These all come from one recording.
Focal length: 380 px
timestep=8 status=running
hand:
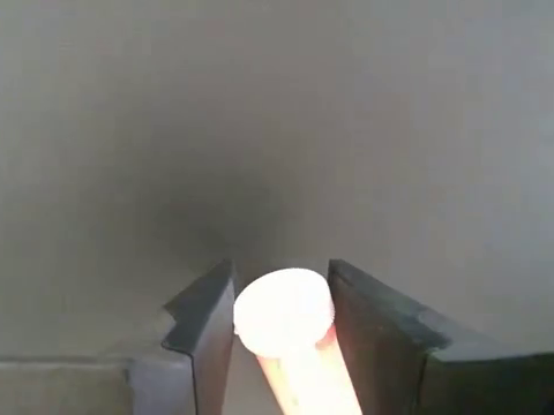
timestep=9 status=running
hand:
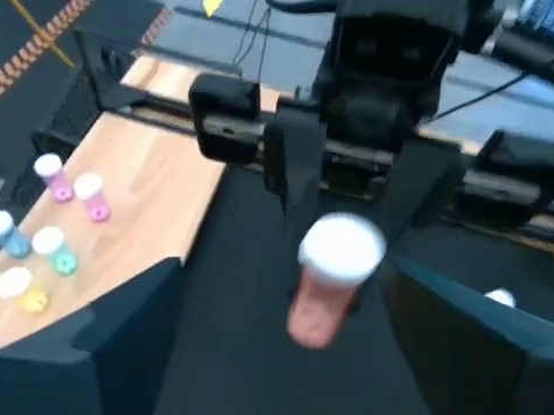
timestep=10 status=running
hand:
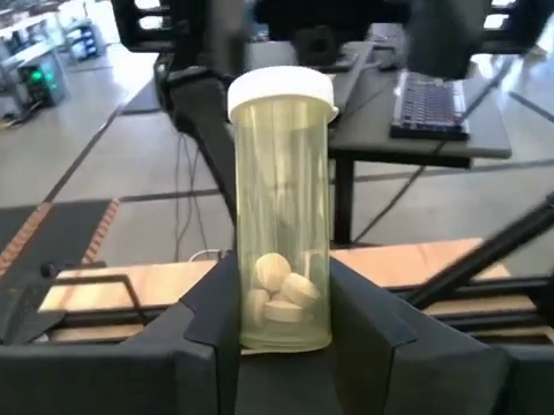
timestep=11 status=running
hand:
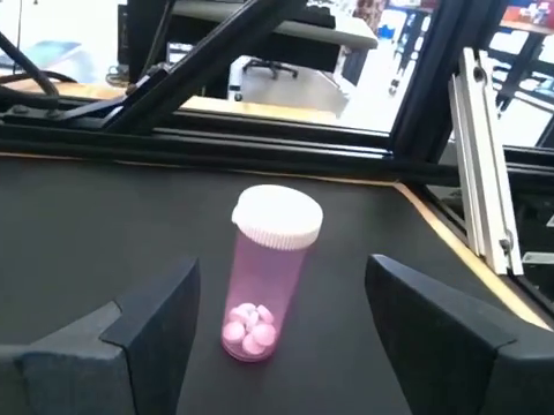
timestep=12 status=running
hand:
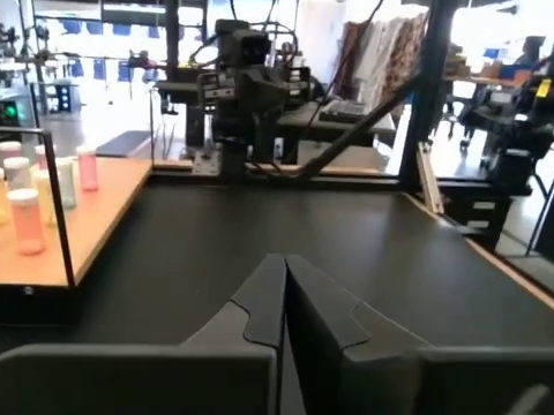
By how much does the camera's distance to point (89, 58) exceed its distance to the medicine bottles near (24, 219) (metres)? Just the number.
3.800

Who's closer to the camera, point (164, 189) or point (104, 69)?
point (164, 189)

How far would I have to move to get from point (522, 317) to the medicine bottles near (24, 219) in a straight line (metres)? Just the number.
0.511

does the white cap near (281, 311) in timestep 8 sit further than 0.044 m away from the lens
Yes

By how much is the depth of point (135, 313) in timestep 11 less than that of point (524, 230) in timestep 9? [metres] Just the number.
0.508

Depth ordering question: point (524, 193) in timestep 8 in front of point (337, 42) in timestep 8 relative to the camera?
No

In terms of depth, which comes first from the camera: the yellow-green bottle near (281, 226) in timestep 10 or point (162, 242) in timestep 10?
yellow-green bottle near (281, 226) in timestep 10

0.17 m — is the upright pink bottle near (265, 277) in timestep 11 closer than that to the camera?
Yes

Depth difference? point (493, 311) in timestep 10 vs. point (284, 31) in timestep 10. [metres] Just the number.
0.347

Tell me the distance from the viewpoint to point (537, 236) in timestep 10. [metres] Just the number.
0.422

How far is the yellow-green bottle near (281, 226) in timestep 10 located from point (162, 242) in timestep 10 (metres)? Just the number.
2.063

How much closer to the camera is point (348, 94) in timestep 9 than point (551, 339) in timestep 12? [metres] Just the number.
0.191

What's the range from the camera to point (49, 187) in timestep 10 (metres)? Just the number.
2.592

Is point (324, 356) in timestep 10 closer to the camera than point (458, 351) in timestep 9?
No

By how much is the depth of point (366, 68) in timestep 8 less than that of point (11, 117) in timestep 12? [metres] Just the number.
3.849

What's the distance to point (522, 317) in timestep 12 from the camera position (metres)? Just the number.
0.408

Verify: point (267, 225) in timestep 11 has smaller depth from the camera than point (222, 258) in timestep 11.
Yes

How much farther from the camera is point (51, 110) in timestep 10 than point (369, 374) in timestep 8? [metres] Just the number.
3.863

